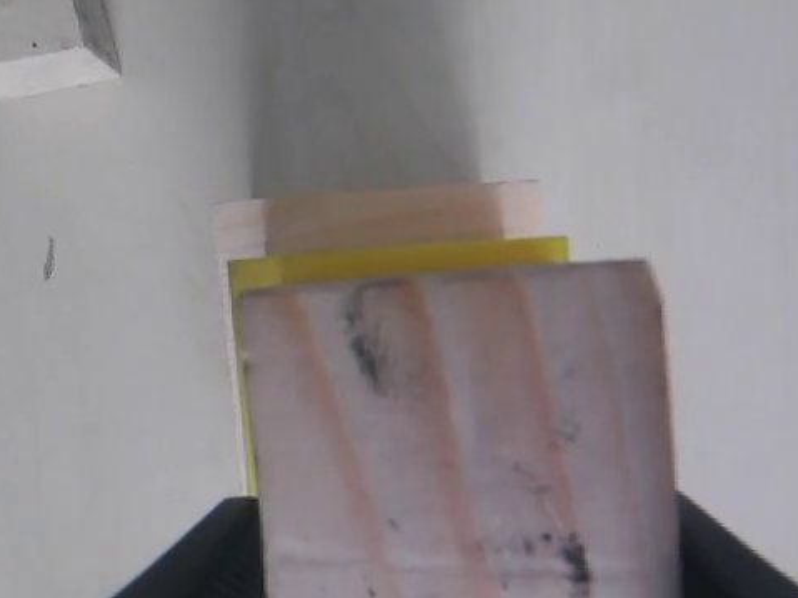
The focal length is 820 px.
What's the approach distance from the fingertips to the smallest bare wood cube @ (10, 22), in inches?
6.2 in ahead.

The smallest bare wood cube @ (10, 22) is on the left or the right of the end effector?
Confirmed: left.

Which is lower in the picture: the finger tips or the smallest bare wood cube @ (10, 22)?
In the picture, the finger tips appear lower than the smallest bare wood cube @ (10, 22).

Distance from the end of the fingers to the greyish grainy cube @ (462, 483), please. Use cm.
That's about 2.3 cm.

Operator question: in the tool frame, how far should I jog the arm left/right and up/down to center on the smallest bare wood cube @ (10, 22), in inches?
It's 4.9 in left and 2.9 in up.

